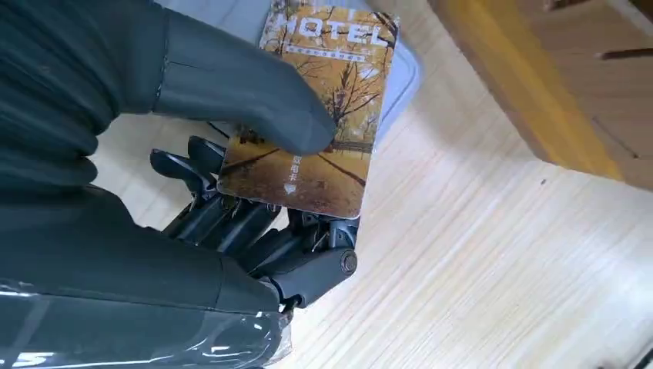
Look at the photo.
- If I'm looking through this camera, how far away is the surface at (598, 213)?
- It's roughly 0.249 m from the lens.
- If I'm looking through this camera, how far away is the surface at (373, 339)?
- It's roughly 0.232 m from the lens.
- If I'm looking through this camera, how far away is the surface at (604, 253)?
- It's roughly 0.257 m from the lens.
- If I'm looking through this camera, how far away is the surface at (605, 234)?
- It's roughly 0.254 m from the lens.
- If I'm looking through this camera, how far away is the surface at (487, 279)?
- It's roughly 0.241 m from the lens.
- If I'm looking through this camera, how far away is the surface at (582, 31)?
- It's roughly 0.124 m from the lens.
